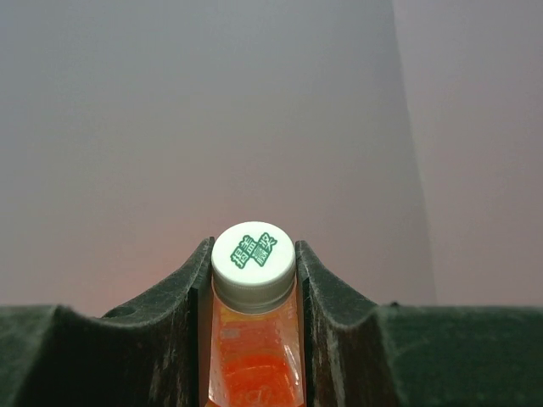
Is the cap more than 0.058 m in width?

Nope

